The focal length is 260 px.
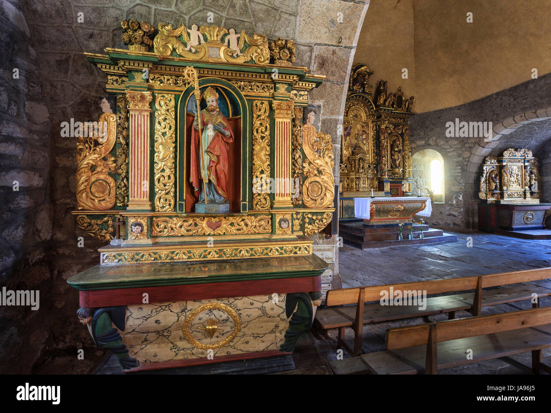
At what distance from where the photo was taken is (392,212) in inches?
298

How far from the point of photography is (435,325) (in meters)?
1.69

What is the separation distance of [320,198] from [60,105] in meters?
2.99

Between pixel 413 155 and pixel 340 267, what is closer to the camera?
pixel 340 267

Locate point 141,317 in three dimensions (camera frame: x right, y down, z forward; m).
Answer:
(-1.07, 0.89, 2.05)

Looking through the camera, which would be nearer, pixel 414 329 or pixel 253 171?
pixel 414 329

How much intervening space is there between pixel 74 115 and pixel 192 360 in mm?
2819

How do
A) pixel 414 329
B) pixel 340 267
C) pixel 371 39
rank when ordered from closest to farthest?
pixel 414 329
pixel 340 267
pixel 371 39

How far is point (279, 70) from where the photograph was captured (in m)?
2.57

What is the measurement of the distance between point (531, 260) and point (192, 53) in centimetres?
707

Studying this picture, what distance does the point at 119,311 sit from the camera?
1997mm

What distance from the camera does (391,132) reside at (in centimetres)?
1054

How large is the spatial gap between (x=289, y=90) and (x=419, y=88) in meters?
10.7

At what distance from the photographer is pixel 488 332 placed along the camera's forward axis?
6.05ft

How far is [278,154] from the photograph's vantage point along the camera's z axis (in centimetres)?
267

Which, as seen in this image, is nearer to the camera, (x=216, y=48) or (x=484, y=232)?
(x=216, y=48)

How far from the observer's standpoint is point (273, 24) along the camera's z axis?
3058 mm

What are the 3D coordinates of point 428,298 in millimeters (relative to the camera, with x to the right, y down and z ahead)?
(1966, 1178, 3273)

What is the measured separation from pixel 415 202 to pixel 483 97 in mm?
4765

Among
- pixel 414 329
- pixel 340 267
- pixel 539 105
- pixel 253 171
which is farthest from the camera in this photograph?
pixel 539 105

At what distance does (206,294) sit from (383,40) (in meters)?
12.1

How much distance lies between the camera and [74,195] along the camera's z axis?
9.38 feet
